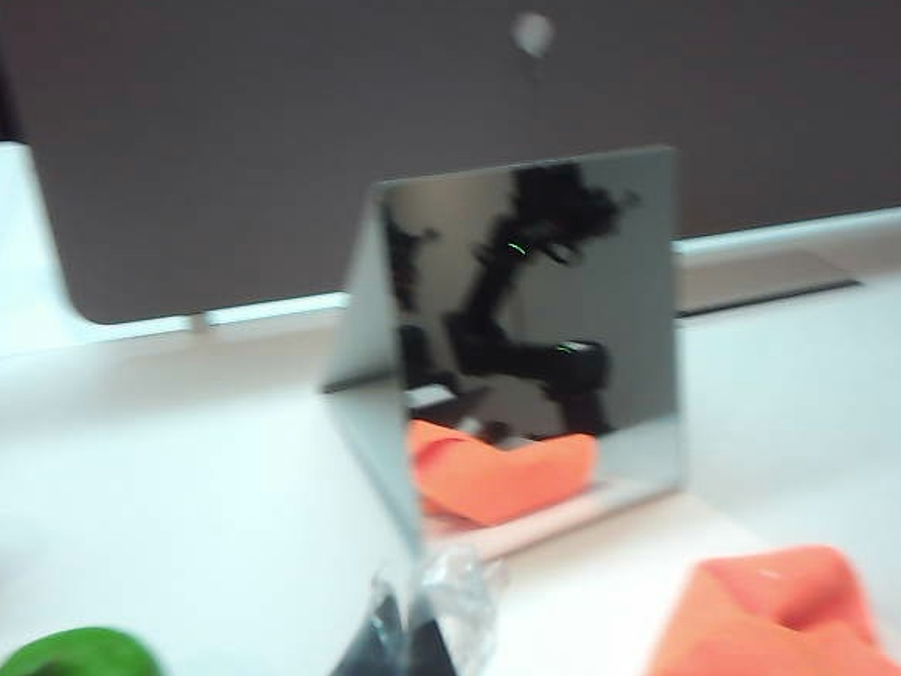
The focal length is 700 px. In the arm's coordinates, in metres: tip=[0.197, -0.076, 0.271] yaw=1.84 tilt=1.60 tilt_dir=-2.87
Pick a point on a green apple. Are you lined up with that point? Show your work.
Green apple: at (80, 670)
Where the gripper would land if it went straight down: below the image
Offset right in the image ≈ -0.151 m
Offset up in the image ≈ 0.123 m
Image right, in the arm's axes = (cos(yaw), sin(yaw)) = (cos(1.84), sin(1.84)) = (-0.266, 0.964)
Image up, in the arm's axes = (-sin(yaw), cos(yaw)) = (-0.964, -0.266)
Move = offset right * image right + offset up * image up = -0.151 * (-0.266, 0.964) + 0.123 * (-0.964, -0.266) = (-0.078, -0.178) m
Goal = tip + move = (0.197, -0.076) + (-0.078, -0.178) = (0.119, -0.254) m
Length of the move = sqrt((-0.078)^2 + (-0.178)^2) = 0.194 m
Lined up (within 0.02 m)? 0.194 >= 0.02, so no
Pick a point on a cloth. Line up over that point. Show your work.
Cloth: at (477, 482)
Where the gripper would land if it went straight down: below the image
Offset right in the image ≈ 0.009 m
Offset up in the image ≈ 0.262 m
Image right, in the arm's axes = (cos(yaw), sin(yaw)) = (cos(1.84), sin(1.84)) = (-0.266, 0.964)
Image up, in the arm's axes = (-sin(yaw), cos(yaw)) = (-0.964, -0.266)
Move = offset right * image right + offset up * image up = 0.009 * (-0.266, 0.964) + 0.262 * (-0.964, -0.266) = (-0.255, -0.061) m
Goal = tip + move = (0.197, -0.076) + (-0.255, -0.061) = (-0.058, -0.137) m
Length of the move = sqrt((-0.255)^2 + (-0.061)^2) = 0.262 m
Already lined up (within 0.02 m)? 0.262 >= 0.02, so no
